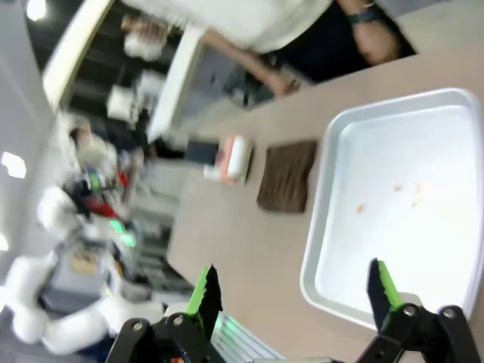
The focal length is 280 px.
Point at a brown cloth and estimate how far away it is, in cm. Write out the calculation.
Pixel: (283, 192)
Opposite edges: (279, 211), (292, 143)
Apparent span = sqrt((292 - 279)^2 + (211 - 143)^2) = 69 px
Actual span: about 15.2 cm
Depth = focal length * actual span / apparent span = 280 * 15.2 / 69 = 61.7 cm
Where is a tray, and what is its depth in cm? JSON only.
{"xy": [398, 193], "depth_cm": 36.7}
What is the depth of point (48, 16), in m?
3.988
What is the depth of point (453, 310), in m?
0.067
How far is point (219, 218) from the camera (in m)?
0.803
